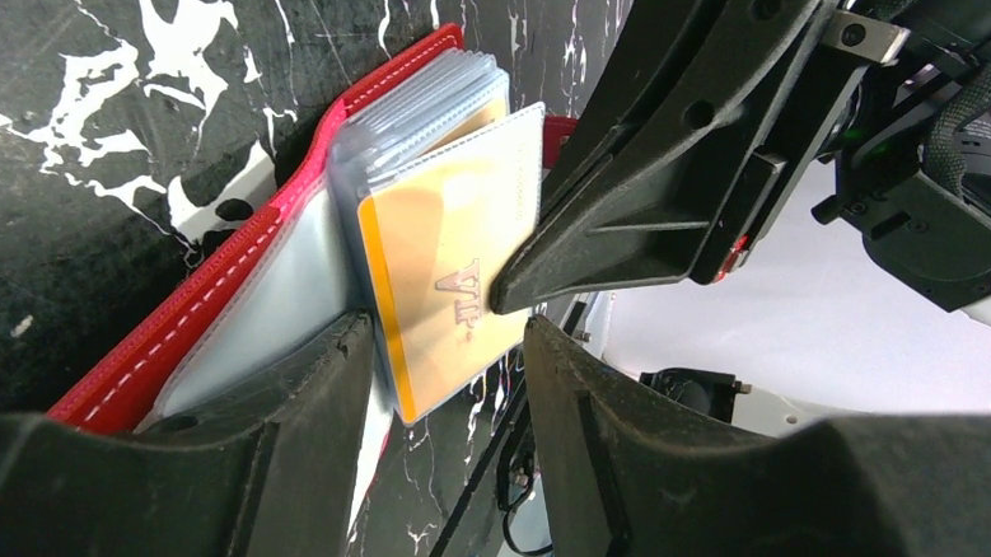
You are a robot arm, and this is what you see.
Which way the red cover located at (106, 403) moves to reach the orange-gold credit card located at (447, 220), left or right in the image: right.
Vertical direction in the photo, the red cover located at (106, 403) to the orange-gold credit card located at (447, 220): up.
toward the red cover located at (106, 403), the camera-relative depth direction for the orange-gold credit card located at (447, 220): closer
